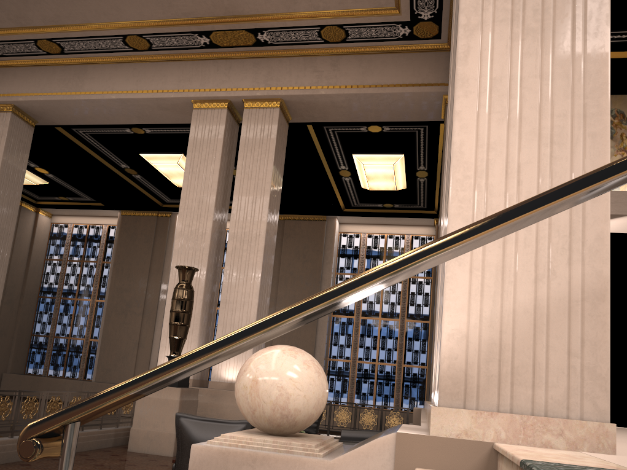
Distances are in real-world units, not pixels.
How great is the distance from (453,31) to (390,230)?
13017 millimetres

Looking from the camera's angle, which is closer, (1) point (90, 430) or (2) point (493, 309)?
(2) point (493, 309)

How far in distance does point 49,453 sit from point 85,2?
31.8 ft

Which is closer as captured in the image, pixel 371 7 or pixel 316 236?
pixel 371 7

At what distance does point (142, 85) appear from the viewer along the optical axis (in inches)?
431

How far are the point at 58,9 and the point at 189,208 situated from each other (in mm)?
4143

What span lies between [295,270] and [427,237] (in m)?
4.14

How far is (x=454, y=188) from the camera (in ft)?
8.50

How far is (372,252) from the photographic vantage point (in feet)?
55.3

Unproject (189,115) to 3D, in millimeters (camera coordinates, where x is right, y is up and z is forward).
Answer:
(-2525, 2413, 11358)

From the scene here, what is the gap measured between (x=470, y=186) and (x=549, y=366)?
89 cm

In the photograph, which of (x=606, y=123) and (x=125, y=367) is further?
(x=125, y=367)

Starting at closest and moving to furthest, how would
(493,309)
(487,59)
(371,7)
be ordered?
(493,309), (487,59), (371,7)

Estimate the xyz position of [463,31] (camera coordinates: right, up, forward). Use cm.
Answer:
(74, 100, 282)

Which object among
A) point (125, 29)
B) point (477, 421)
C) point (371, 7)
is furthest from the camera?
point (125, 29)

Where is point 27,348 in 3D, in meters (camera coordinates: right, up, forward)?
(-9.76, -3.87, 18.17)

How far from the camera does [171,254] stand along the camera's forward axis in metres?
17.5

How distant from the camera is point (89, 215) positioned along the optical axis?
19168 millimetres

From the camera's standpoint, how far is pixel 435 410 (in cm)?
229

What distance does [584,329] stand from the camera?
2.30 meters

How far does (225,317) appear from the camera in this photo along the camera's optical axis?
9405 mm

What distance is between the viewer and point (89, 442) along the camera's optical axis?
7190 millimetres

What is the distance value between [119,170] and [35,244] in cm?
587
